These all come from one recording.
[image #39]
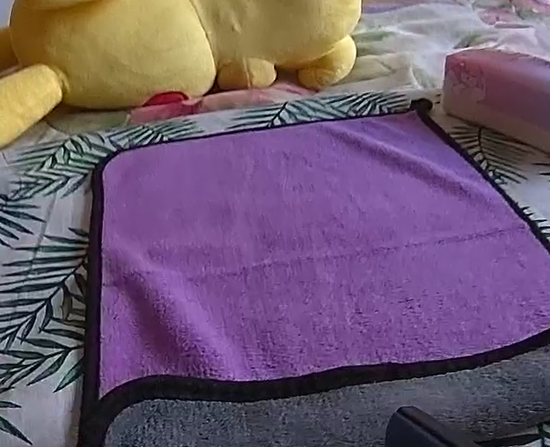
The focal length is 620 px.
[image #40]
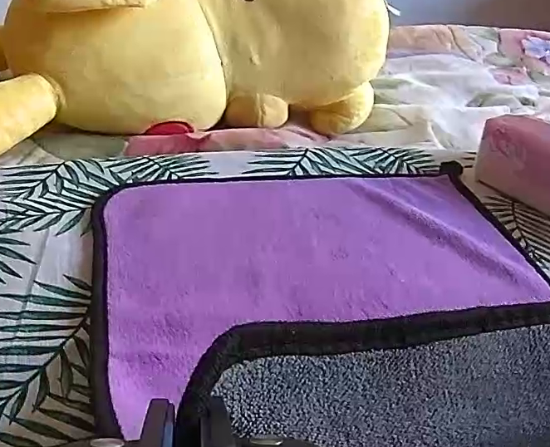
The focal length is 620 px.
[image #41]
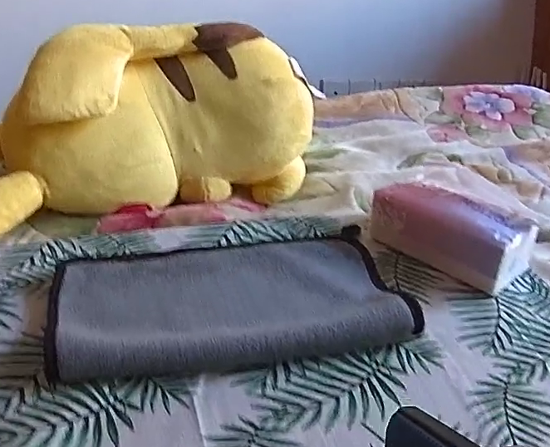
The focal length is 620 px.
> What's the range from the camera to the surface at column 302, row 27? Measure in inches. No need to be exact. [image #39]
Roughly 25 inches.
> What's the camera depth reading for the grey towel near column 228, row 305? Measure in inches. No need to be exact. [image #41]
Roughly 20 inches.
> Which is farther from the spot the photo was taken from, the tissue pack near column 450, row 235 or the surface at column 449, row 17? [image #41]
The surface at column 449, row 17 is the more distant one.
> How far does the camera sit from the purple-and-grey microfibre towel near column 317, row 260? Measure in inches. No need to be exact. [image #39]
14 inches.
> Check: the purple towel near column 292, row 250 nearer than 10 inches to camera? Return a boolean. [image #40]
false
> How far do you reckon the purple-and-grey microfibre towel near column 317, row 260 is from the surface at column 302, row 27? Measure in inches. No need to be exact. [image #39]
roughly 14 inches
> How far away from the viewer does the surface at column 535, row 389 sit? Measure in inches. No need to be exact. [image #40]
Roughly 7 inches.
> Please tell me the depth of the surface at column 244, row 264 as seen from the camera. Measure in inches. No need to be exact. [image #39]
Roughly 14 inches.
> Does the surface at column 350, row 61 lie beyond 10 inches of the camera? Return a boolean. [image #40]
true
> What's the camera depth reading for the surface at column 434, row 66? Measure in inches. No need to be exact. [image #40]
34 inches, roughly.
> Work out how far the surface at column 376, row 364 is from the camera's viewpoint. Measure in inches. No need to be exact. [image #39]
Roughly 11 inches from the viewpoint.
